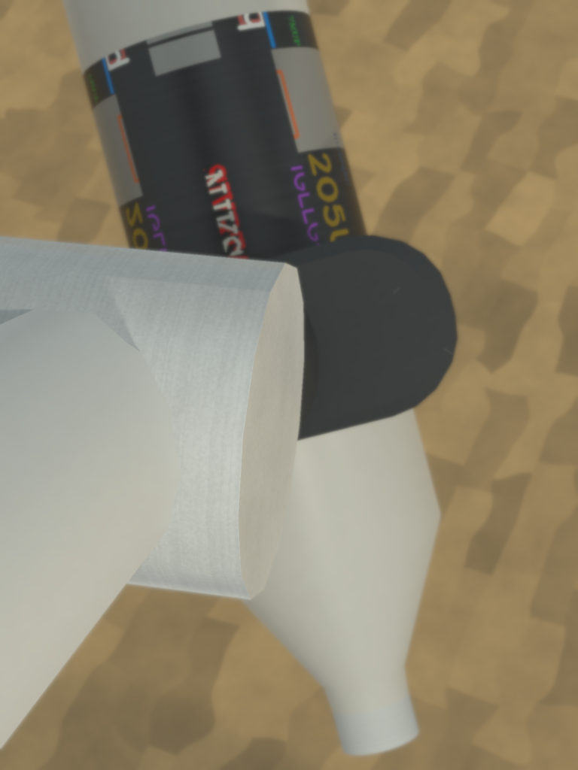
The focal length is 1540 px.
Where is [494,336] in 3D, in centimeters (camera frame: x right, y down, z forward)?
(22.8, -5.4, 171.4)

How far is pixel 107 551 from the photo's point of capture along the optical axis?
0.829 feet

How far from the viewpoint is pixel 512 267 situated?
177.7cm

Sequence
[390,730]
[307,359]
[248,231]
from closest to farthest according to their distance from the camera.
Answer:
1. [307,359]
2. [248,231]
3. [390,730]

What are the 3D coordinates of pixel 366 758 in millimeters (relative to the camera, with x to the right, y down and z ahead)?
(70, 341, 1409)

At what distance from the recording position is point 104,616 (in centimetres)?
151.7

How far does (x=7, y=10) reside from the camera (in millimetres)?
2128

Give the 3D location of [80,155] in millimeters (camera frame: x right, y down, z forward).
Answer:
(-261, -289, 1936)

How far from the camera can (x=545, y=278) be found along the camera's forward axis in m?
1.763

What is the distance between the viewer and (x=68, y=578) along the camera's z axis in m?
0.235

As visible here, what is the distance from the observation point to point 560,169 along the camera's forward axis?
6.143 ft

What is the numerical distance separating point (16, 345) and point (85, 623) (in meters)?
0.057

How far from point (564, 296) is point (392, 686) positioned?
4.001ft

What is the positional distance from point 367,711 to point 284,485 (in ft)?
0.803

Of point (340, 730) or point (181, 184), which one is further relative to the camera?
point (340, 730)

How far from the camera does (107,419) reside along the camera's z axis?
269mm

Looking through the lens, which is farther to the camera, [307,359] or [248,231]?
[248,231]

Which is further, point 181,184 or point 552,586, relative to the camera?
point 552,586

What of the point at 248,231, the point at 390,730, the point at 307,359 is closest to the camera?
the point at 307,359

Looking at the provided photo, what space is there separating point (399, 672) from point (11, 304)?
0.313 meters

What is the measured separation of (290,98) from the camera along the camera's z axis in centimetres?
54.4

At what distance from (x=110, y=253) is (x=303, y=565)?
0.796ft

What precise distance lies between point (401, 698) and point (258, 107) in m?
0.224
